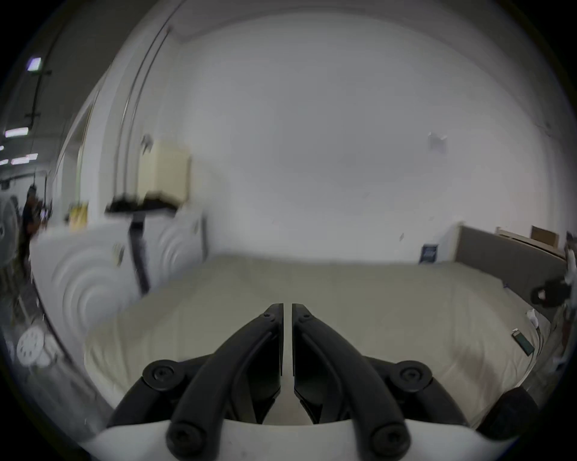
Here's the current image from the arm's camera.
(1) Quick one: point (393, 314) or point (282, 267), which is farther out from the camera?
Solution: Point (282, 267)
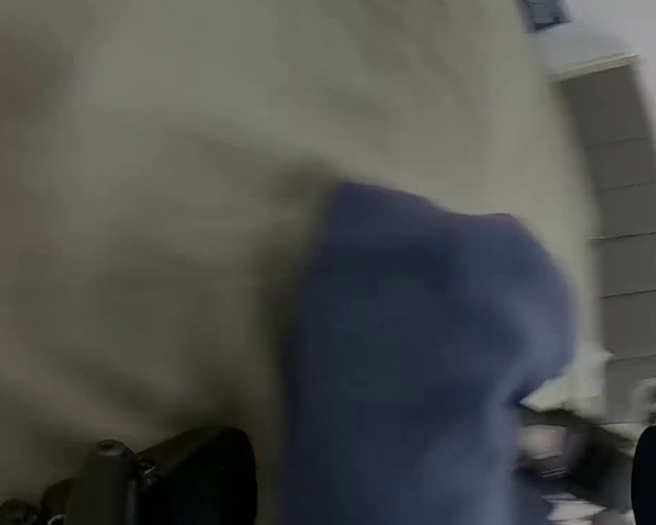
(2) Quick one: point (642, 100) or point (587, 355), which is farther out from the camera?
Solution: Point (642, 100)
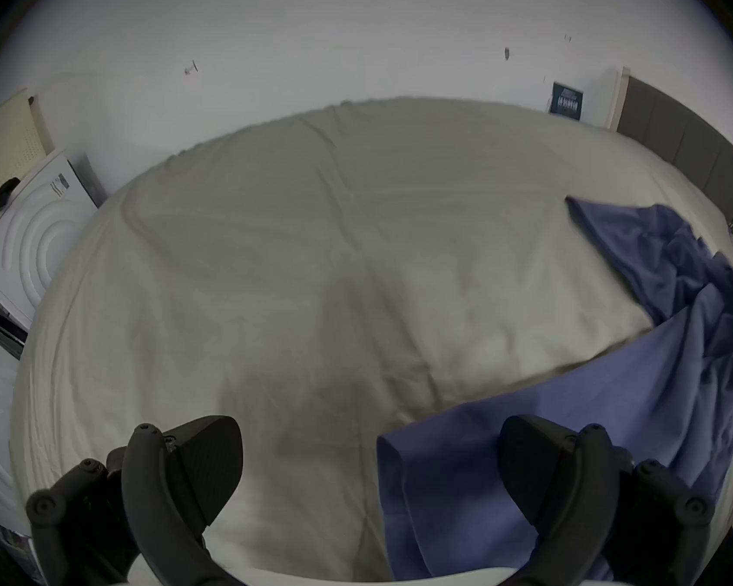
(3) Quick one: point (222, 217) or point (310, 454), which is farther out from the camera?
Solution: Point (222, 217)
